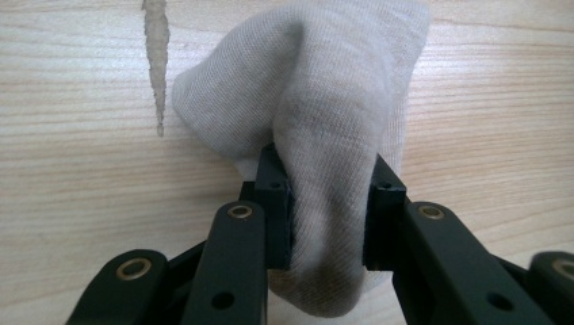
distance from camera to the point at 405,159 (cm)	13
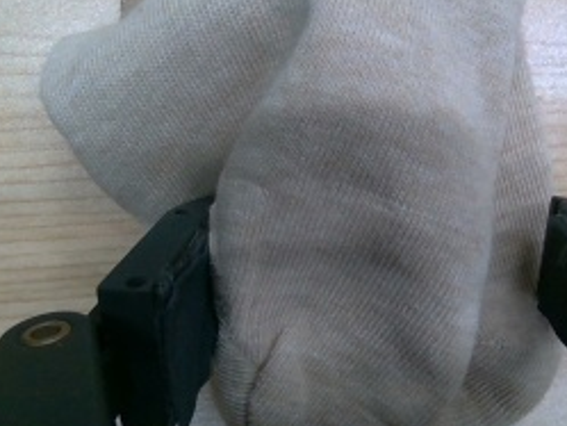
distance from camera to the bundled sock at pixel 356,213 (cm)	7
